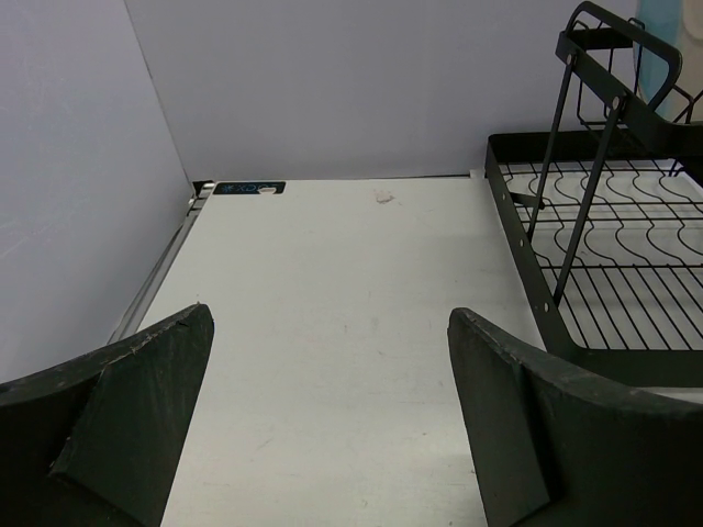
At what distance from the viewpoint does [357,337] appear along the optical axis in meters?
0.446

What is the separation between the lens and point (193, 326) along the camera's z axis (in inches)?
5.25

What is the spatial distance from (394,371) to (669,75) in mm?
301

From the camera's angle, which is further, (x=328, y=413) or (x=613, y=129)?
(x=328, y=413)

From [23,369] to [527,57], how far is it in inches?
26.74

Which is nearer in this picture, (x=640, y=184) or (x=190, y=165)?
(x=640, y=184)

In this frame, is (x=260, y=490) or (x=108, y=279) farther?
(x=108, y=279)

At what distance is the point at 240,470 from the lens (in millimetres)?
353

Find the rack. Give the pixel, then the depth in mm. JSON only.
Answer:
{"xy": [615, 275], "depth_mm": 479}

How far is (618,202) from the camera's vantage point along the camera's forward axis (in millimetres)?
561

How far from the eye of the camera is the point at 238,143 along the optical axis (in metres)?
0.663

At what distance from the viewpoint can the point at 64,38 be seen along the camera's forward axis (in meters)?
0.436

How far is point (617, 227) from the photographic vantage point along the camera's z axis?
525 millimetres

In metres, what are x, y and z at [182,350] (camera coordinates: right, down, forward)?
(-0.047, 0.024, 0.125)

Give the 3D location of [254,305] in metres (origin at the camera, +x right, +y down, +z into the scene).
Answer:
(-0.100, 0.043, 0.488)

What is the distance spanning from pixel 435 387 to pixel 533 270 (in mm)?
153

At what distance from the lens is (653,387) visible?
36.8cm

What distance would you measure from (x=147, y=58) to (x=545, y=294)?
22.79 inches
